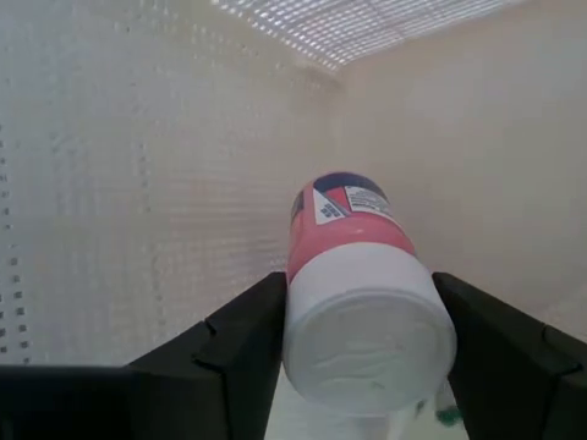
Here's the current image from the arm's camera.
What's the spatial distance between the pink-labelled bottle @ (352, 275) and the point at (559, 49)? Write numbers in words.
one hundred twenty-six millimetres
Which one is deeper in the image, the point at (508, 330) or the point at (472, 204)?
the point at (472, 204)
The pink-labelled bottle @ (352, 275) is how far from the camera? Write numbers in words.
eighty-three millimetres
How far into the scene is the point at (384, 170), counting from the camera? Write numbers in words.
one hundred eighty millimetres
